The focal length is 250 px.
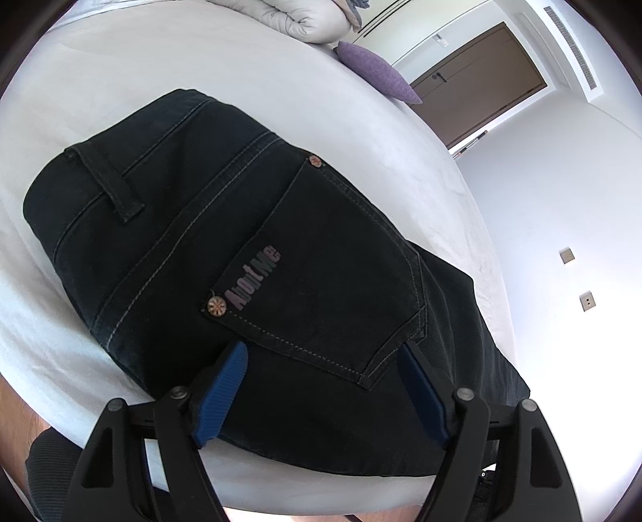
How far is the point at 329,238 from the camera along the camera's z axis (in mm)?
167

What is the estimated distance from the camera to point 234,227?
0.129 m

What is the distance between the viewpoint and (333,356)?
0.475 ft

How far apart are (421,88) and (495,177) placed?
141.8cm

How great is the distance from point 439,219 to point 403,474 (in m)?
0.436

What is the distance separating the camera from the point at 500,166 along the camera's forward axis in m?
1.838

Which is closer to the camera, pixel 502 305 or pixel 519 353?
pixel 502 305

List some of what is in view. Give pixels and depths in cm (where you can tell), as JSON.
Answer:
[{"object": "brown door", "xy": [481, 80]}, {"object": "folded beige duvet", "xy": [305, 19]}, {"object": "purple cushion", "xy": [376, 72], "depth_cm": 73.6}, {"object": "white bed", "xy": [280, 80], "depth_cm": 31.4}]

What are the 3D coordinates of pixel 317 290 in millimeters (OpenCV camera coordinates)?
(-3, 8, 152)

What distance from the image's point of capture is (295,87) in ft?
1.088

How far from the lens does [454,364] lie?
23.3 cm

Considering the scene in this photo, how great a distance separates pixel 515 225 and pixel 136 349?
2.157 m

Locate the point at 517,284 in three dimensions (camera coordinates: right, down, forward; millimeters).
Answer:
(1300, 42, 1276)

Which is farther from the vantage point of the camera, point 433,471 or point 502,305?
point 502,305

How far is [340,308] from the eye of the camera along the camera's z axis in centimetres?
15.7

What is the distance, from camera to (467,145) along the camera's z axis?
2.465m

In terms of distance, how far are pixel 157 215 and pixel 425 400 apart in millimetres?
144
